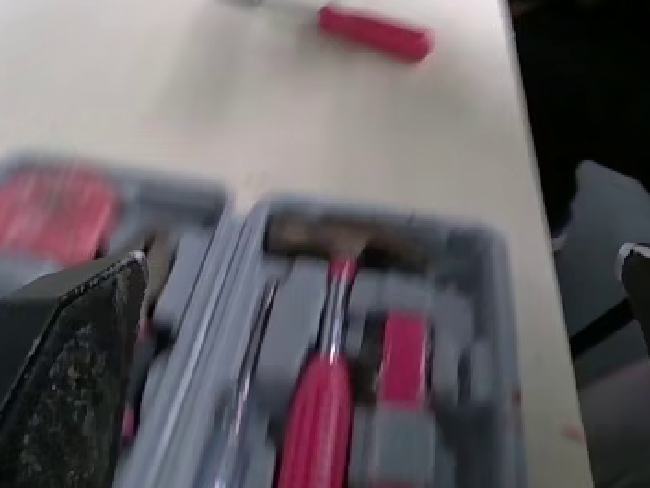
Operator: Please tell me the depth of the surface at (83, 345) as seen from the camera. Report lengths in cm.
Robot: It's 7.9cm away.
Operator: Compute the depth of the surface at (271, 442) in camera coordinates. Report lengths in cm.
Robot: It's 25.2cm away.
Operator: Depth-wise, the surface at (52, 402) or the surface at (186, 317): which comes first?
Robot: Should be the surface at (52, 402).
Operator: What's the distance to the surface at (359, 19) from the camera position? Report lengths in cm.
Robot: The camera is 49.4cm from the surface at (359, 19).
Operator: which one is more distant the surface at (41, 426) or the surface at (354, 374)
Robot: It would be the surface at (354, 374).
Operator: Taking depth into account, what's the distance between the surface at (52, 402) and the surface at (354, 374)? Report lengths in cm.
Robot: Just about 21.0cm.
Operator: Using depth, how far is the surface at (41, 426) from the surface at (186, 317)? Report lengths in cm.
Robot: My estimate is 21.3cm.
